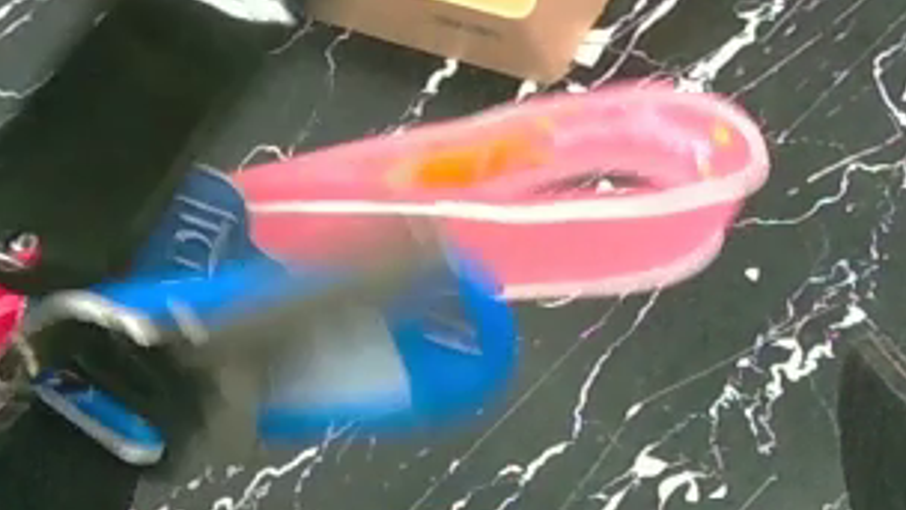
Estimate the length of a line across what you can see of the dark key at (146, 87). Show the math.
True span ≈ 1.7 cm
Opposite edges: (78, 39), (212, 134)
Span in pixels = √((212 − 78)² + (134 − 39)²) = 164 px
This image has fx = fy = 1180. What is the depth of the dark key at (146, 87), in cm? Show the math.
Distance = focal length × true span ÷ span in pixels = 1180 × 1.7 ÷ 164 = 12.2 cm
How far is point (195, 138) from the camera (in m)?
0.127
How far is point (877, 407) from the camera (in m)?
0.131
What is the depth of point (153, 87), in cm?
12.6
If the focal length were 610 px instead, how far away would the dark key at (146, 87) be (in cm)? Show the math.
Distance = focal length × true span ÷ span in pixels = 610 × 1.7 ÷ 164 = 6.3 cm
